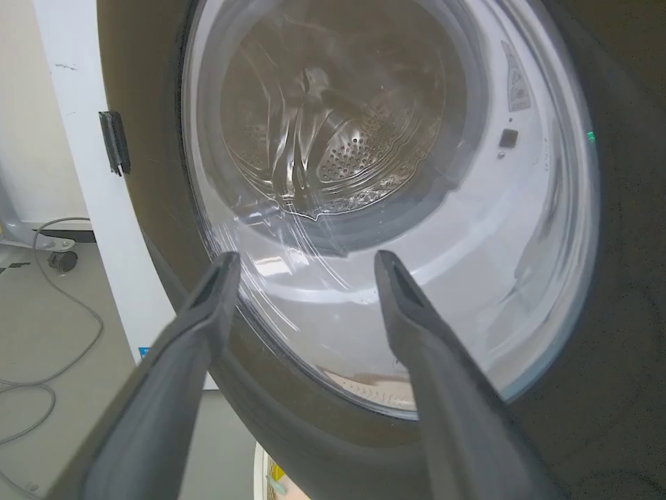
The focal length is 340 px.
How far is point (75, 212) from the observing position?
90.4cm

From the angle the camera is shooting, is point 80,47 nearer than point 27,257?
Yes

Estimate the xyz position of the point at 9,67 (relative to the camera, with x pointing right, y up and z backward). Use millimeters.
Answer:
(-742, 418, -686)

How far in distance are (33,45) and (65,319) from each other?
62.1 centimetres

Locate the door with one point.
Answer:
(637, 347)

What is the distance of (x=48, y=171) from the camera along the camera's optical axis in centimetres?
83.3

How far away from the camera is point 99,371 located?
62.8 centimetres

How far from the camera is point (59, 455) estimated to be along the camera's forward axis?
0.497 metres

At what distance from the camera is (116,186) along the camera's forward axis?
0.370m

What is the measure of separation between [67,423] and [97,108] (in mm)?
535

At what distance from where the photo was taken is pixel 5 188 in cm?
83.3

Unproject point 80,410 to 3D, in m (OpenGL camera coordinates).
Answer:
(-0.445, -0.283, -0.561)

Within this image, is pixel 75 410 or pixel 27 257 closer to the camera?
pixel 75 410

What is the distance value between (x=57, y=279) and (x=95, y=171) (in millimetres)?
676

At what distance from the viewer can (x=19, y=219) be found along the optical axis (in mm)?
861

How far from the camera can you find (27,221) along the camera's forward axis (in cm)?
89.8

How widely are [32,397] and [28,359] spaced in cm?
10.5
